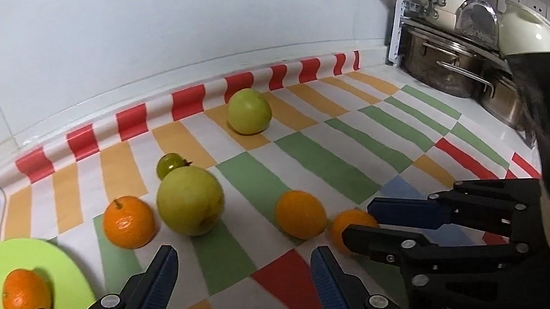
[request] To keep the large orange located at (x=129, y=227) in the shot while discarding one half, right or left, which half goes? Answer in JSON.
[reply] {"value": "right"}
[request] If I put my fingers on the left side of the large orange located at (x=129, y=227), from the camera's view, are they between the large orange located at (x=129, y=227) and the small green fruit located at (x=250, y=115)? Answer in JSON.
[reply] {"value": "no"}
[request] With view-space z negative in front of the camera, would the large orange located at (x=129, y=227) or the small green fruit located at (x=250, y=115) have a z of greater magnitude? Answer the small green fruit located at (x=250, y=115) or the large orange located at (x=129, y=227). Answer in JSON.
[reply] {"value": "the small green fruit"}
